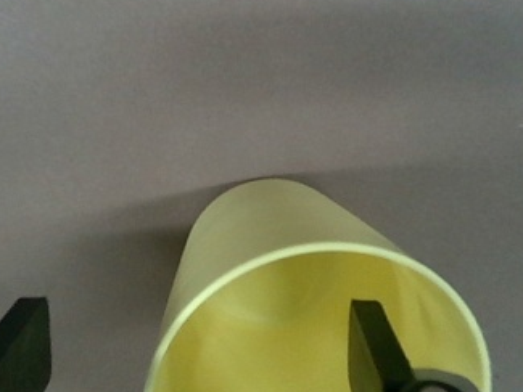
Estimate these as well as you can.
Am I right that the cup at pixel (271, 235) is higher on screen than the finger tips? Yes.
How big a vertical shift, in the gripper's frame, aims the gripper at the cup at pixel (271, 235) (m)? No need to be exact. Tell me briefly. You need 0.04m up.
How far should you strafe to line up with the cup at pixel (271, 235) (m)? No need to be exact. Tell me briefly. It comes to 0.02m to the right.
